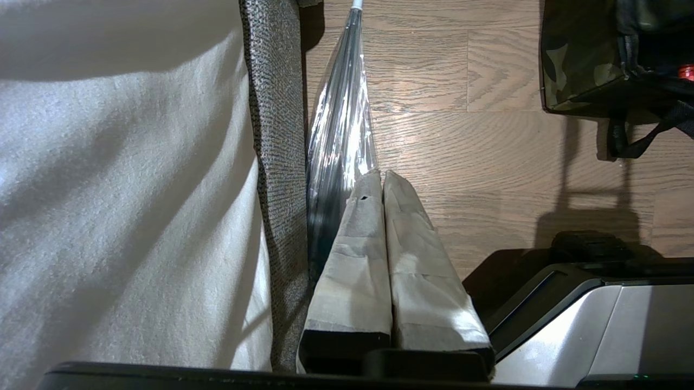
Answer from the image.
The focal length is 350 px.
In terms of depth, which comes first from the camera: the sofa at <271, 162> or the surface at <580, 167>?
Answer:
The closer one is the sofa at <271, 162>.
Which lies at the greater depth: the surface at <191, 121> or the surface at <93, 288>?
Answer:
The more distant is the surface at <191, 121>.
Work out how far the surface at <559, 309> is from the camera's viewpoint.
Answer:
Roughly 40.7 cm from the viewpoint.
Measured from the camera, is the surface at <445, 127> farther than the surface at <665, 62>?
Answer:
yes
